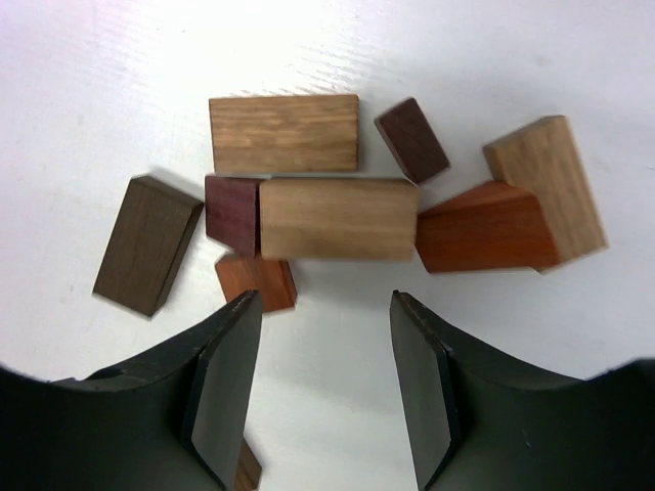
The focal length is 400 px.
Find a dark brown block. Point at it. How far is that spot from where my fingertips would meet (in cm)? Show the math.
Where the fingertips would meet: pixel (324, 300), depth: about 14.9 cm
Dark brown block: pixel (158, 215), depth: about 17.2 cm
Forward = object depth - fingertip depth = 17.2 - 14.9 = 2.3 cm
Right of the fingertips: about -7.1 cm
Down from the fingertips: about -3.3 cm
Distance = sqrt(forward^2 + right^2 + down^2) = sqrt(2.3^2 + (-7.1)^2 + (-3.3)^2) = 8.2 cm
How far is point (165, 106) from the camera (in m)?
0.173
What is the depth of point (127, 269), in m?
0.179
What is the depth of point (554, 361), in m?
0.199
